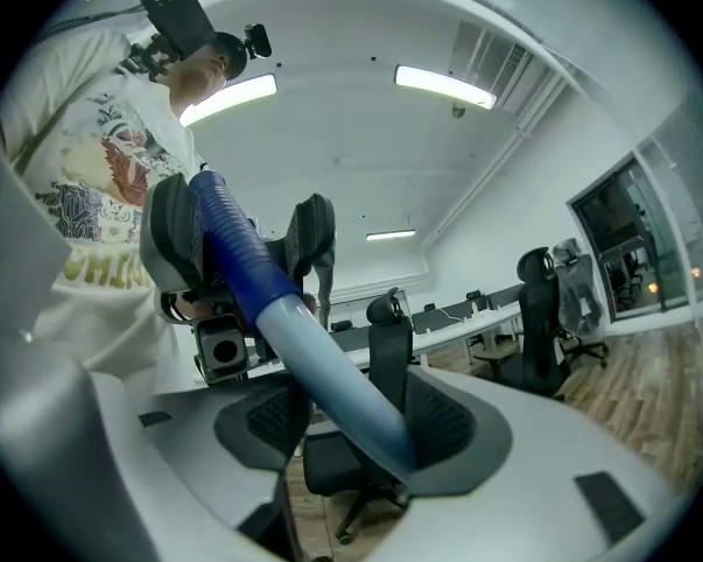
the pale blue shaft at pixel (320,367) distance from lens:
0.08m
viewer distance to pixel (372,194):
3.54m
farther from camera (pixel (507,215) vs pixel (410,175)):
pixel (410,175)
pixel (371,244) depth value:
5.32m
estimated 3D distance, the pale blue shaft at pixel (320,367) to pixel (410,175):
3.93m
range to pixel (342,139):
2.31m
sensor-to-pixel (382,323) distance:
1.02m
